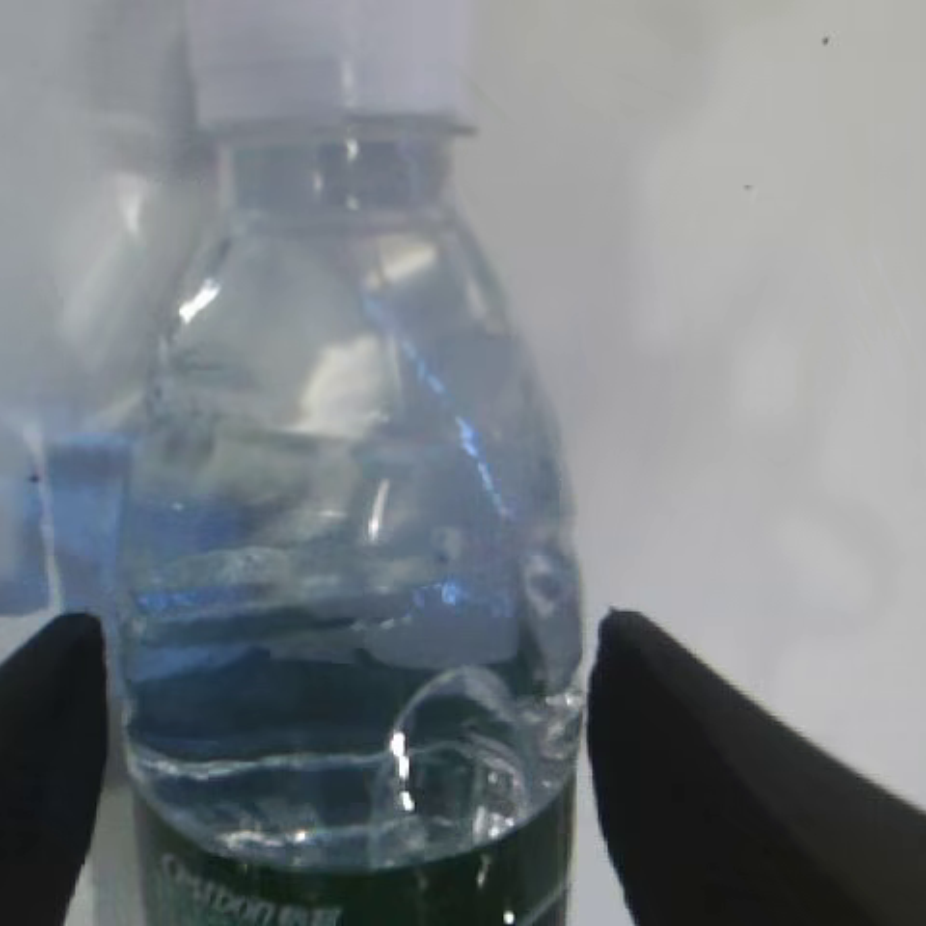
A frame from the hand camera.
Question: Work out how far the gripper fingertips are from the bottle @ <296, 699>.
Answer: The bottle @ <296, 699> is 17mm away.

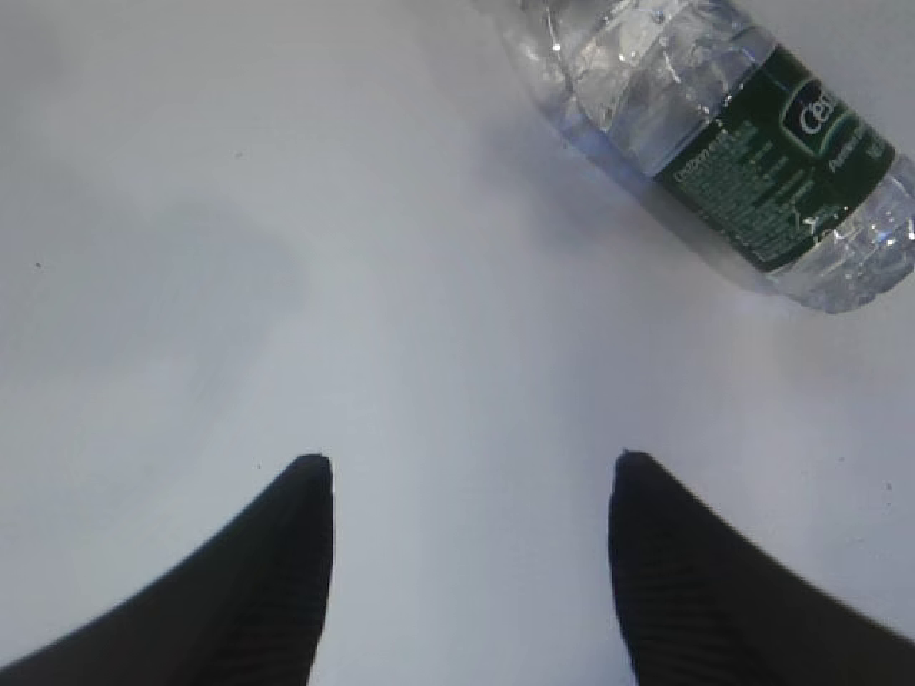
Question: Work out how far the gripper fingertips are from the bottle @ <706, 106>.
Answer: The bottle @ <706, 106> is 170mm away.

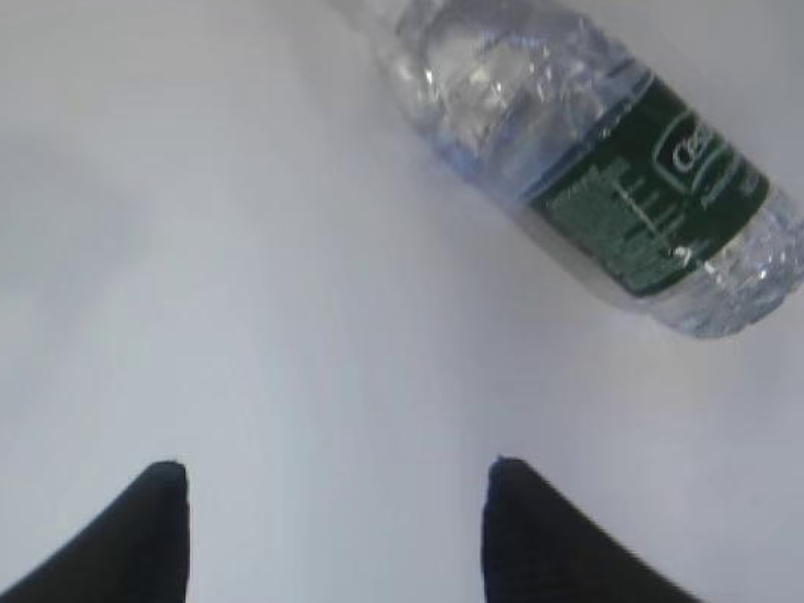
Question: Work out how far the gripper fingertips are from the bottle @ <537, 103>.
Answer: The bottle @ <537, 103> is 176mm away.

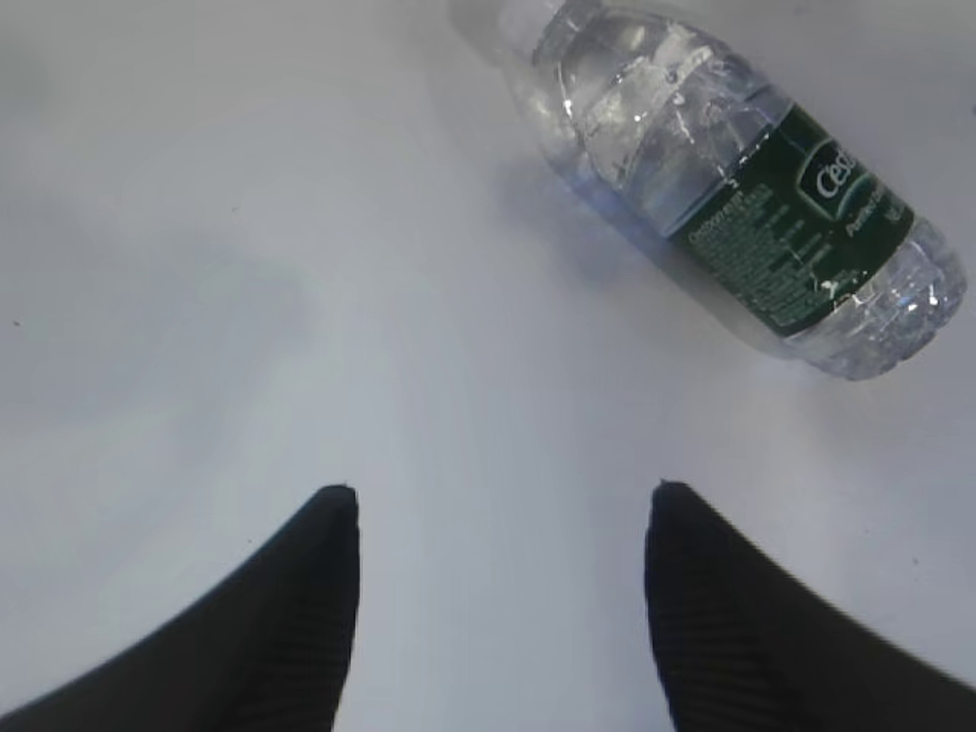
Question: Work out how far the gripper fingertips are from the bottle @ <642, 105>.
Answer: The bottle @ <642, 105> is 172mm away.

